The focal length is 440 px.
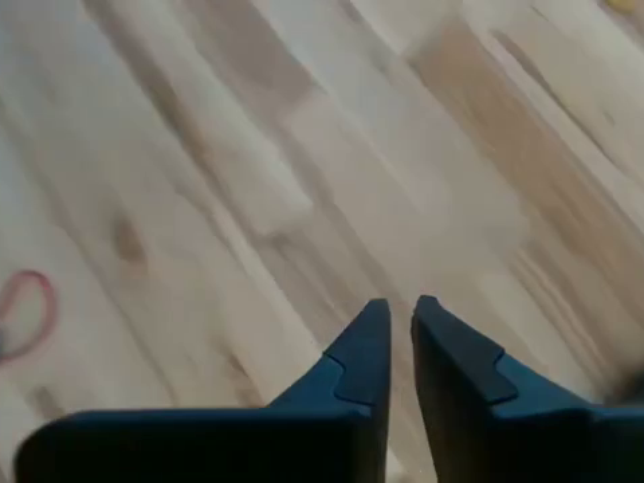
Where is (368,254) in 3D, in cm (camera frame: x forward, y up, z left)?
(23.5, -0.7, -2.6)

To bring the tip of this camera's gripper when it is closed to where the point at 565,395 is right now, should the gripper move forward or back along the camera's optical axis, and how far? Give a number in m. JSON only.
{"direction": "back", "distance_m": 0.049}

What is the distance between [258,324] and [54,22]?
25.2cm

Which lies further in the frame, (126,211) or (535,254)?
(126,211)

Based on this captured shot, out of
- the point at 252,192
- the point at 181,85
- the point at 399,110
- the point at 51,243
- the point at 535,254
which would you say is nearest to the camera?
the point at 535,254

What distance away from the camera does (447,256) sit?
222 millimetres

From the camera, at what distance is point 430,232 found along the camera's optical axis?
22.5 centimetres

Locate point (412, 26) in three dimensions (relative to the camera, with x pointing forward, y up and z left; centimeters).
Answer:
(23.6, 11.9, -5.0)

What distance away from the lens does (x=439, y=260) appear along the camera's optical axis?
223 millimetres

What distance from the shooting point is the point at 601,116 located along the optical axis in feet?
0.67

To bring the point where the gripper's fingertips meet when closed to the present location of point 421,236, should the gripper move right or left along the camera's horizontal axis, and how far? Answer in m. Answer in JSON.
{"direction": "right", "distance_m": 0.032}

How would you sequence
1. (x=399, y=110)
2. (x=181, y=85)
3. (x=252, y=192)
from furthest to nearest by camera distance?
(x=181, y=85)
(x=252, y=192)
(x=399, y=110)

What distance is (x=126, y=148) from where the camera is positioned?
28.8 cm

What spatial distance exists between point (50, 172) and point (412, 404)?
0.896 feet

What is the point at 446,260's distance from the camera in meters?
0.22

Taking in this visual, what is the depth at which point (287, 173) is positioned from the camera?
0.25 m

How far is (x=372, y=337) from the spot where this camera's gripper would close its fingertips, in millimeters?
31

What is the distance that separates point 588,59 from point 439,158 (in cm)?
8.9

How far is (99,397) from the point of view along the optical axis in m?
0.28

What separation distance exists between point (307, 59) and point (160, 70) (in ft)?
0.32

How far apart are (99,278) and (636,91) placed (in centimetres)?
32.0

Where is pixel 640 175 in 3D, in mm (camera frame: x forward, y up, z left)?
(196, 32, -154)

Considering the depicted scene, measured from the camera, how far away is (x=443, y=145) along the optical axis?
0.743 ft

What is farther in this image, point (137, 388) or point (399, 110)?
point (137, 388)

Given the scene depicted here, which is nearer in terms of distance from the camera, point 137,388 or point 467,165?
point 467,165

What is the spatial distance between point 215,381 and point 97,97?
19.8 cm

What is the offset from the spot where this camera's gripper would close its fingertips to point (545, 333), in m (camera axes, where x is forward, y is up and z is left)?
(0.097, -0.026, -0.089)
